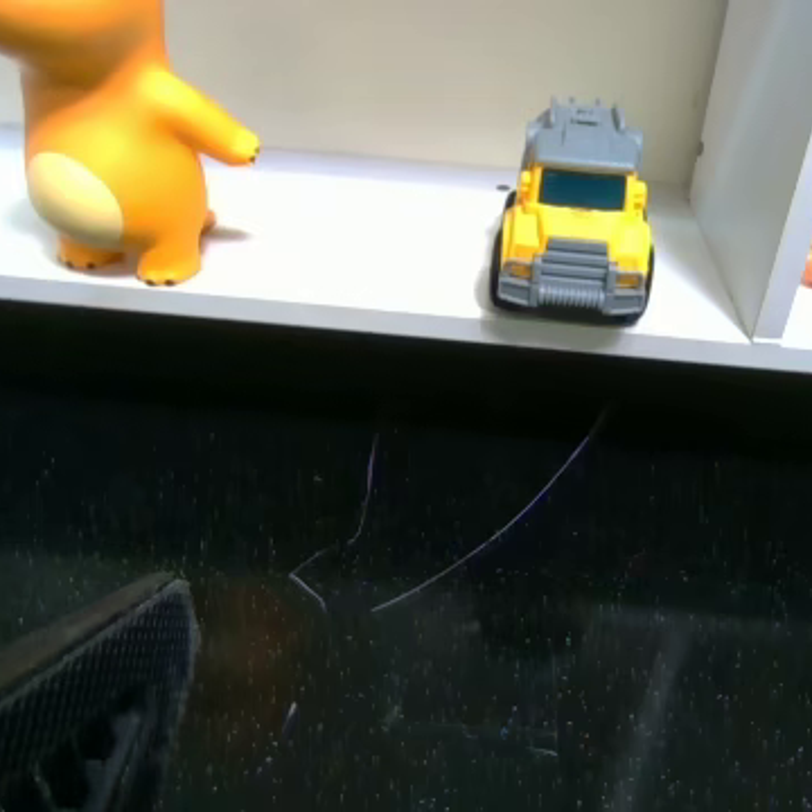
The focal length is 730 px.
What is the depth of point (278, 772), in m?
0.230
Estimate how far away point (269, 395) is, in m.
0.403
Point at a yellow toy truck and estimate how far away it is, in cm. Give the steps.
Pixel: (574, 256)
Edges: (509, 200), (645, 217)
Span in pixels = sqrt((645 - 509)^2 + (217 - 200)^2) = 137 px
True span ≈ 5.3 cm
Depth = focal length * true span / span in pixels = 730 * 5.3 / 137 = 28.2 cm
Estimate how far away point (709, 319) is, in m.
0.307
